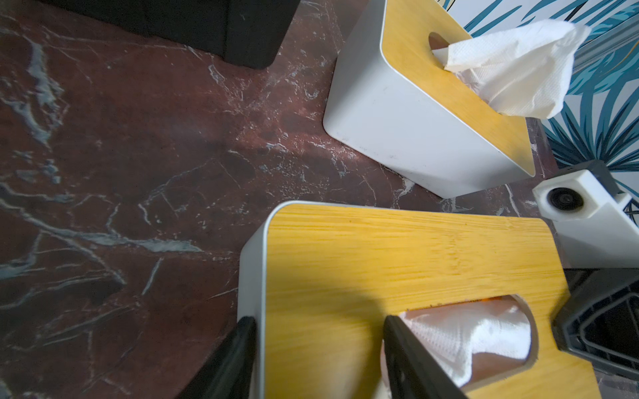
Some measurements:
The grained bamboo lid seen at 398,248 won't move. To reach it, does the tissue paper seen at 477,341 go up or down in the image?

up

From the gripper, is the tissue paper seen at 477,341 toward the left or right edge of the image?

right

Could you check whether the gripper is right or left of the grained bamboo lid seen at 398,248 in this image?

left

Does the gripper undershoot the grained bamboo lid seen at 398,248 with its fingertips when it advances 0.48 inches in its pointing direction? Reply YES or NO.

YES

